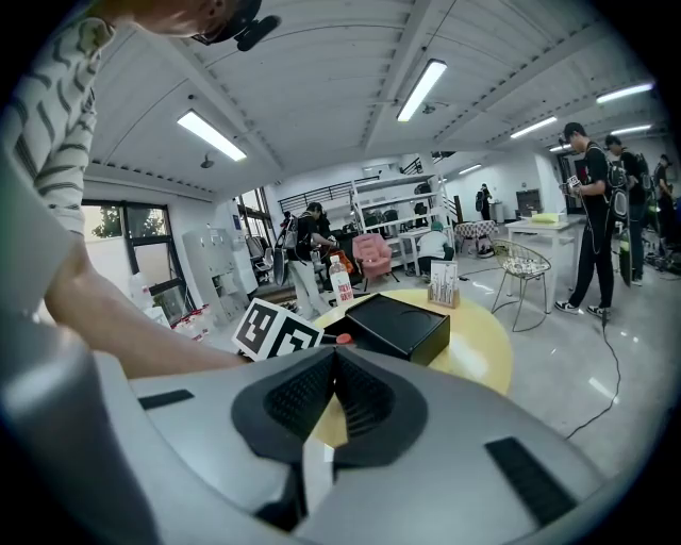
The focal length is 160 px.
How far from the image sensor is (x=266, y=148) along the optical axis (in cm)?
218.5

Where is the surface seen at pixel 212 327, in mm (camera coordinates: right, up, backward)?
(-2018, -917, -2074)

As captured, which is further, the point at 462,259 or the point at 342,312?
the point at 462,259

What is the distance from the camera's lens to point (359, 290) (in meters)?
2.60

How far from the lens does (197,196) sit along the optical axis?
2614mm

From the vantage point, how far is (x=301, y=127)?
2.05 meters

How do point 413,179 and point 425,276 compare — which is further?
point 413,179

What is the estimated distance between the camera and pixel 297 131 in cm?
212.1

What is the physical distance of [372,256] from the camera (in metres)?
2.83

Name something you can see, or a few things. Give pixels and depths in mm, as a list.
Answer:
- red cap (344, 339): 297 mm
- box (402, 326): 337 mm

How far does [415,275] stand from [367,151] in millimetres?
2827

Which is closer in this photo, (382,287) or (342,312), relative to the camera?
(342,312)

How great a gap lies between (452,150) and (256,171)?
4767 mm

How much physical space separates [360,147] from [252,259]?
3.94m

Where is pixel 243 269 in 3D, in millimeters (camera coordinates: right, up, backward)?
(-2292, -12, -3478)

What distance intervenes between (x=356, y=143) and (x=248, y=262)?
3.79 metres

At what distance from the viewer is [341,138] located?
265.6 cm

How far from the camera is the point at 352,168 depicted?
4.83 meters
